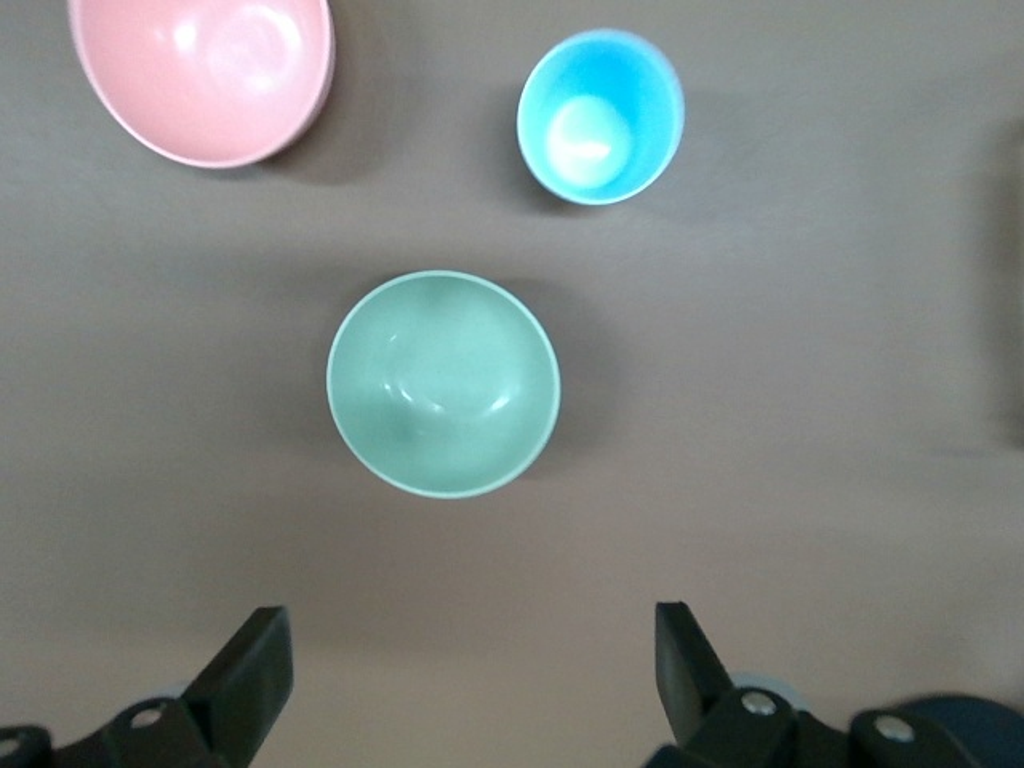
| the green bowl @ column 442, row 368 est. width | 14 cm |
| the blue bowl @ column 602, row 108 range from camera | 36 cm |
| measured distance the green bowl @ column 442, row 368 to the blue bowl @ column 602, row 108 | 19 cm |
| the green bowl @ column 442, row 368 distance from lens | 41 cm |
